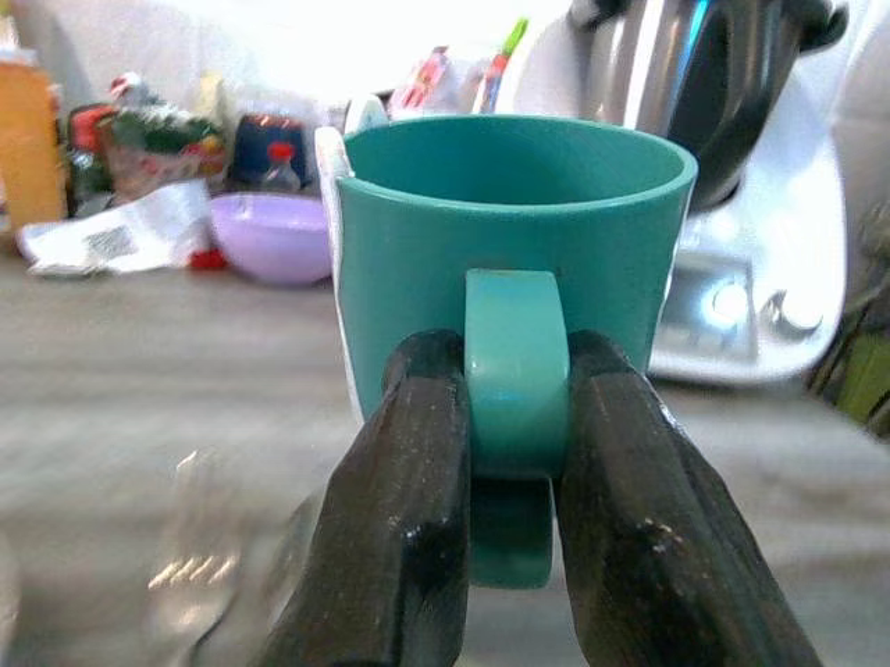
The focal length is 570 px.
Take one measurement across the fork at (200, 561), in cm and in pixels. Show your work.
Real span ≈ 3.1 cm
Edges: (160, 552), (238, 571)
Apparent span = √((238 − 160)² + (571 − 552)²) = 80 px
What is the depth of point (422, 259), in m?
0.100
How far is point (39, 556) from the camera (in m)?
0.198
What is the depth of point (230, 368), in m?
0.350
